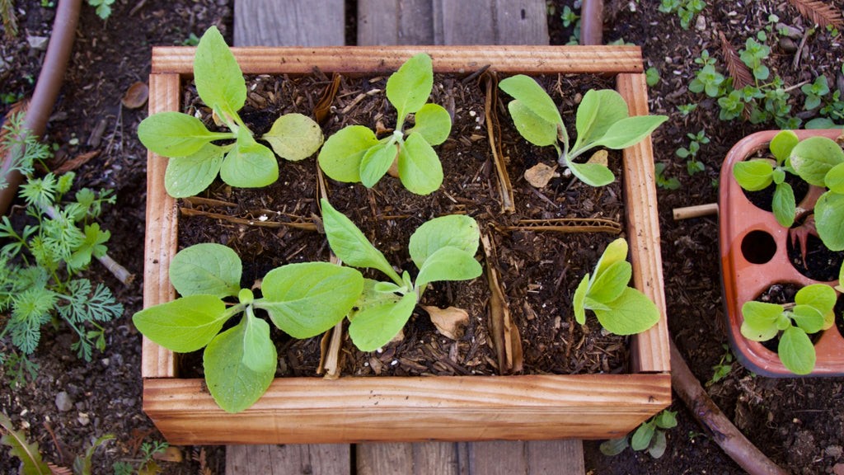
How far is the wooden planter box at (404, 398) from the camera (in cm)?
101.1
